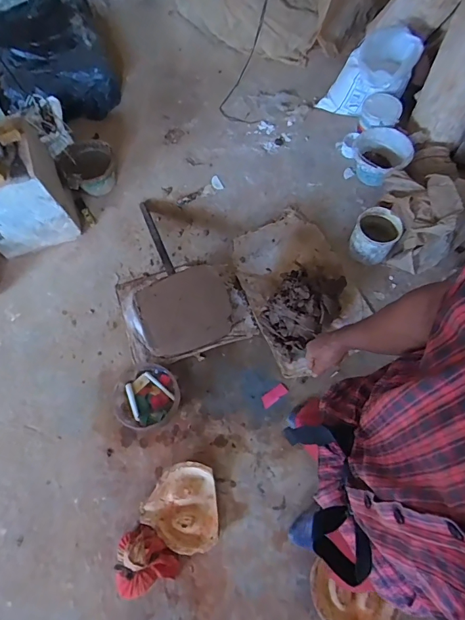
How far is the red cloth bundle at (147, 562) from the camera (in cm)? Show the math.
Opposite edges: (117, 590), (179, 557)
True size: about 23.4 cm
Size in the image = sqrt((179 - 117)^2 + (590 - 557)^2) = 70 px
Focal length: about 390 px
Distance from the camera = focal length * true size / size in the image = 390 * 23.4 / 70 = 130.4 cm
